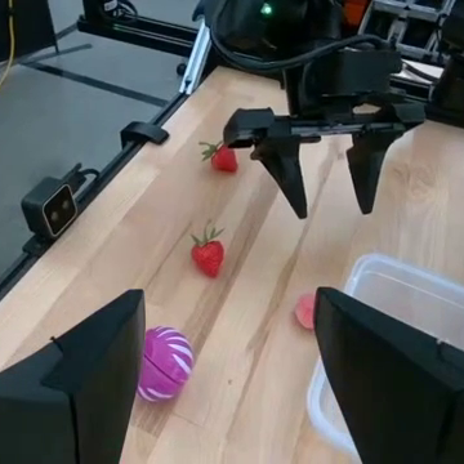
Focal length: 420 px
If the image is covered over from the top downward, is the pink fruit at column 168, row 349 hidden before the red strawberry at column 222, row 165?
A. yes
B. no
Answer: B
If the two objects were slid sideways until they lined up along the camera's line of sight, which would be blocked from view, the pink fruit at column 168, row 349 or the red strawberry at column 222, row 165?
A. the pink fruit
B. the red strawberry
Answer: B
